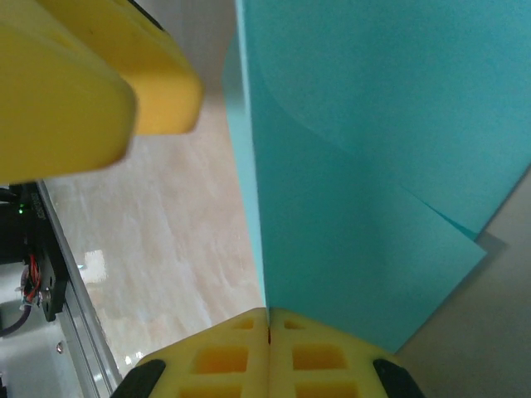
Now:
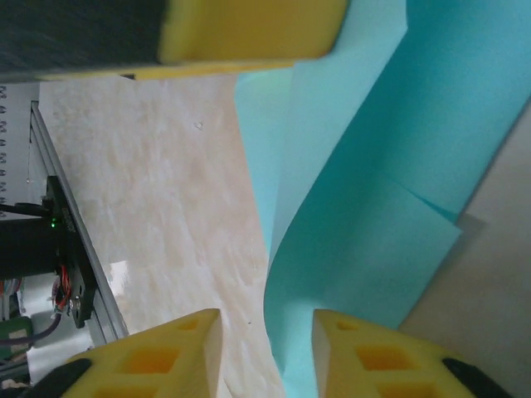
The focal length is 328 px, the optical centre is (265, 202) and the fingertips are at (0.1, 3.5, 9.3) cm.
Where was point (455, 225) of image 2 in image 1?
[477, 244]
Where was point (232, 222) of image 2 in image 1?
[217, 217]
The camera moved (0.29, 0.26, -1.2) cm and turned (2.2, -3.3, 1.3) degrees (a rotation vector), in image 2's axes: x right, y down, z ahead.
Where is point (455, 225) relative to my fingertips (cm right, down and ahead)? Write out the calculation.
Same point in image 1: (477, 244)
Lens distortion: small
Without the rotation = (477, 244) rotated by (-2.2, 3.3, -1.3) degrees = (507, 254)
Parallax in x = 507 - 455 = 52 px
Pixels from centre = 507 - 265 = 242 px
Depth = (focal length * move right - pixels from centre * move ahead) / parallax = (328 * 0.29 - 242 * (-1.2)) / 52 = (95.12 - (-290.4)) / 52 = 385.52 / 52 = 7.4 cm
Right of the camera = (x - centre x) * depth / focal length = (455 - 265) * 7.4 / 328 = 4.3 cm
Down from the camera = (y - centre y) * depth / focal length = (225 - 202) * 7.4 / 328 = 0.5 cm
From the fingertips = (right, down, depth) - fingertips = (4.3, 0.5, 7.4) - (0.1, 3.5, 9.3) = (4.2, -3.0, -1.9) cm
Between the fingers? no
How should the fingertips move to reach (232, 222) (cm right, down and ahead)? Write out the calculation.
Same point in image 1: (217, 217)
Lens distortion: small
Without the rotation = (217, 217) rotated by (-2.2, 3.3, -1.3) degrees = (237, 230)
Parallax in y = 230 - 222 = 8 px, too small to triangulate
Depth: about 14.2 cm
Right of the camera = (x - centre x) * depth / focal length = (232 - 265) * 14.2 / 328 = -1.4 cm
Down from the camera = (y - centre y) * depth / focal length = (222 - 202) * 14.2 / 328 = 0.9 cm
From the fingertips = (right, down, depth) - fingertips = (-1.4, 0.9, 14.2) - (0.1, 3.5, 9.3) = (-1.5, -2.6, 4.9) cm
Between the fingers? no
